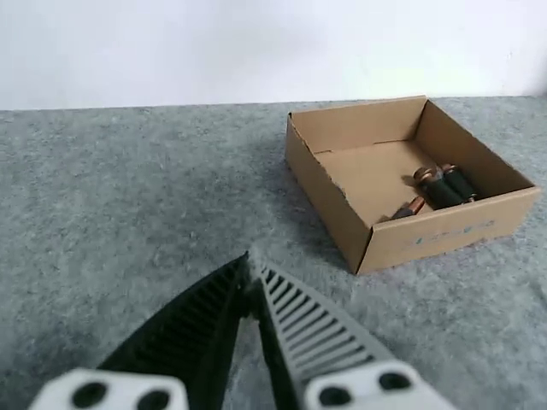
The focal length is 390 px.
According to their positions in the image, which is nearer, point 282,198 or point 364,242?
point 364,242

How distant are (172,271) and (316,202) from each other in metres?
0.126

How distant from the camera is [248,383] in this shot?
8.53 inches

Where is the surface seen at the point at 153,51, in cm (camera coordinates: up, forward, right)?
(15.8, 39.5, -12.2)

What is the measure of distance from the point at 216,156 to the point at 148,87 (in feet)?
0.406

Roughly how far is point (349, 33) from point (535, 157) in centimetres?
23.9

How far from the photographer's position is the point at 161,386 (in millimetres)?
73

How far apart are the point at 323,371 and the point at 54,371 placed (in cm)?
19.6

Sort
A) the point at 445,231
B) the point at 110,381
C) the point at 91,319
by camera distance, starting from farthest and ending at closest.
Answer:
the point at 445,231
the point at 91,319
the point at 110,381

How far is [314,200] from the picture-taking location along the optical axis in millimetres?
322

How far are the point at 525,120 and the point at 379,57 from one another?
194 millimetres

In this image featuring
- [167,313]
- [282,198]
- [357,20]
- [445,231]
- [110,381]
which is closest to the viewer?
[110,381]

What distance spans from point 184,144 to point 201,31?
11.9 cm

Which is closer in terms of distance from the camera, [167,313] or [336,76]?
[167,313]

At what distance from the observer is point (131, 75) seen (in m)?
0.406

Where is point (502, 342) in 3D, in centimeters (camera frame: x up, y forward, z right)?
(-8.6, 24.5, 14.5)

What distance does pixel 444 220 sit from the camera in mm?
268

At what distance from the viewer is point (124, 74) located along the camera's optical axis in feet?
1.325

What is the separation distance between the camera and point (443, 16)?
44.1cm

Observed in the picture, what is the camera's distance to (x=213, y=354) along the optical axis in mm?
88

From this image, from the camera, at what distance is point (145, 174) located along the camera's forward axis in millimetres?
342

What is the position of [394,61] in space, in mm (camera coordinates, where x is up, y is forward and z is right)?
(175, 465, 145)

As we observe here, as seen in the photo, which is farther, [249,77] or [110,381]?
[249,77]
